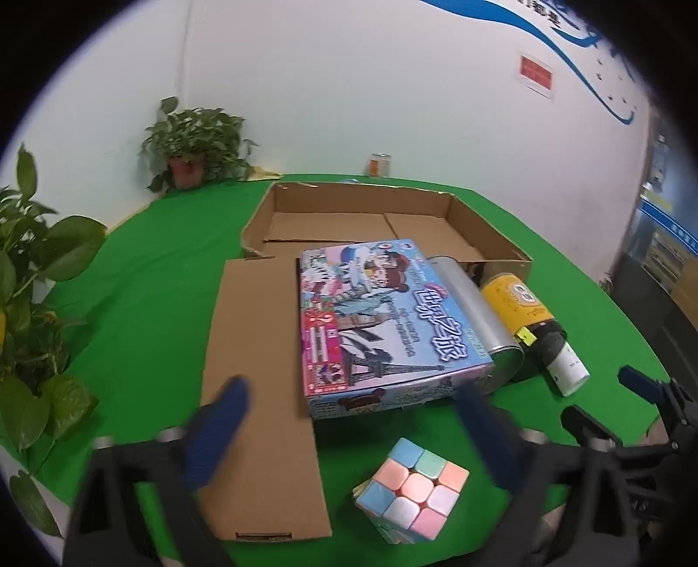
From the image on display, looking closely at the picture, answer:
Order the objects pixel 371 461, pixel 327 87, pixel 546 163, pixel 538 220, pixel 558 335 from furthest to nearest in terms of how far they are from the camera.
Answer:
pixel 538 220, pixel 546 163, pixel 327 87, pixel 558 335, pixel 371 461

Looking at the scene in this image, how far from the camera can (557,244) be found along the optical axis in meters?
1.360

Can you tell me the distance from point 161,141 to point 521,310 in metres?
1.139

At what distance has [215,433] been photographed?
75 millimetres

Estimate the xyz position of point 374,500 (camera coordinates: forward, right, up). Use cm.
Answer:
(13.7, 1.6, -12.7)

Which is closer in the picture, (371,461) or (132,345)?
(371,461)

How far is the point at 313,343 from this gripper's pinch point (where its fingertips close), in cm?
5.9

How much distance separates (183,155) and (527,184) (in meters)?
1.621

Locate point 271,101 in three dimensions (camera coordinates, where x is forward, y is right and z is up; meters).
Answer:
(0.842, -0.322, 0.814)

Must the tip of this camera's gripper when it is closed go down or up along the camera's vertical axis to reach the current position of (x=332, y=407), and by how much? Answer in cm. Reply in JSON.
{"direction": "down", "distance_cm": 3.1}

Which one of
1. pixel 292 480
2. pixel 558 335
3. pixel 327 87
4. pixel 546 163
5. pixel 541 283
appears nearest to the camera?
pixel 292 480

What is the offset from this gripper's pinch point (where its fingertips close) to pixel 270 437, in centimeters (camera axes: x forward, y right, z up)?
(1.6, -4.9, -5.0)

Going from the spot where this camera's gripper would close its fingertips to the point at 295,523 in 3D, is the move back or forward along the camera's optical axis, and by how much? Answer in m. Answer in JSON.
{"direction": "back", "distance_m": 0.022}

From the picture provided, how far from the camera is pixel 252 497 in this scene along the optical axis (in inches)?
4.57

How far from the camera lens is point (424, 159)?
3.439ft

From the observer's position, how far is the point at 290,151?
0.992 m

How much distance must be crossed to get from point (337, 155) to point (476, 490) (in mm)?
1165

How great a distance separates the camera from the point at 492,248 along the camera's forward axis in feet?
1.528

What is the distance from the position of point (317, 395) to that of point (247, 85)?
1199 mm

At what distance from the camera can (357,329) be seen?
7.58 inches

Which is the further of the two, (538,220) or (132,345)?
(538,220)

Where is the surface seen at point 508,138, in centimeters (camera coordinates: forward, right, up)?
(96.8, 77.1, 79.5)

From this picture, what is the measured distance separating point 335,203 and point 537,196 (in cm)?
126.9

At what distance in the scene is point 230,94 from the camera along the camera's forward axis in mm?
789

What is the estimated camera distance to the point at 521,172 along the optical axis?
1079 mm

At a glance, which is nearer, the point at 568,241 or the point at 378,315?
the point at 378,315

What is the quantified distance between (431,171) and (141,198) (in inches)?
48.02
